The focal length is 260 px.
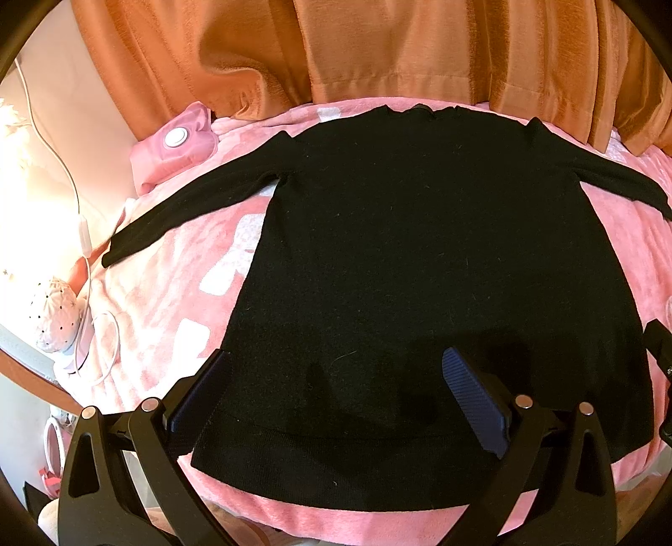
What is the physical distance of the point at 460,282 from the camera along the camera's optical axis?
0.192 meters

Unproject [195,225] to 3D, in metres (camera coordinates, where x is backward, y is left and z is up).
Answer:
(-0.322, 0.197, 0.069)

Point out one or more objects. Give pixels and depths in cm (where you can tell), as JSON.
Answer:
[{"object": "pink blanket", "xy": [177, 303], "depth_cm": 24.8}, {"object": "black long-sleeved sweater", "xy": [399, 252], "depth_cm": 22.1}, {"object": "white round button", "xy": [177, 143], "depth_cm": 41.9}, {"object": "white perforated lamp", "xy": [57, 313]}, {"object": "orange curtain", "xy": [378, 51]}, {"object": "white cable", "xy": [82, 222]}]

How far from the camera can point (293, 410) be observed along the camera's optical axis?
16.5 centimetres

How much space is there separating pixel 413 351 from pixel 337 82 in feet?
1.436

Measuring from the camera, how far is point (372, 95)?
384 millimetres

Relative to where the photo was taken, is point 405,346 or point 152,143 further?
point 152,143

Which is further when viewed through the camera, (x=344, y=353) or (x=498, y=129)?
(x=498, y=129)

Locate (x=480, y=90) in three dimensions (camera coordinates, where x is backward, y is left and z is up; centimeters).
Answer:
(-33.0, -26.9, 34.0)

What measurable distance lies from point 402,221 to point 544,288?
150 millimetres

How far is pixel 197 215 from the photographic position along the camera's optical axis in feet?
1.087

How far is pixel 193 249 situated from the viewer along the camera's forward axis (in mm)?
292

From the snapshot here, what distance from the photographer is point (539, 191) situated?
0.223 metres

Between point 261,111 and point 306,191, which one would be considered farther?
point 261,111

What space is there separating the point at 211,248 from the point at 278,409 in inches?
8.03

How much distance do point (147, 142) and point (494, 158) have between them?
2.176 ft

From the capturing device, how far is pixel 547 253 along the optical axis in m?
0.183

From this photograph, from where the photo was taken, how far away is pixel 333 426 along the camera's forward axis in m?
0.154
